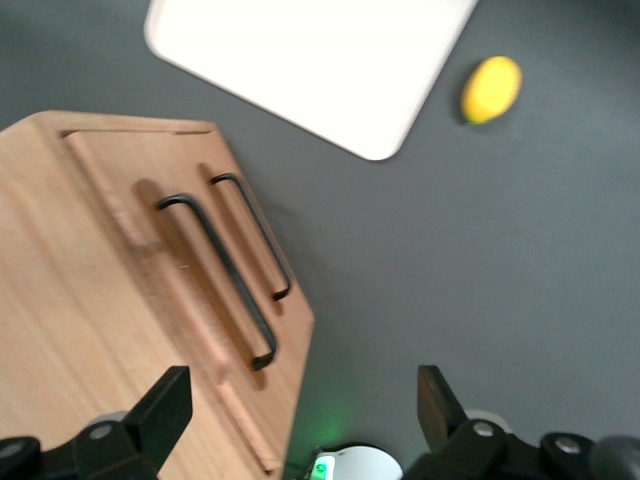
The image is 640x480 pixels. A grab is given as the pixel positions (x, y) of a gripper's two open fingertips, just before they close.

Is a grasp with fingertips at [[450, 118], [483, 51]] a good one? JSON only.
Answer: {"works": false, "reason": "slips"}

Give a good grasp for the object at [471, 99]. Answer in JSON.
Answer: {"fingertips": [[461, 81], [510, 105]]}

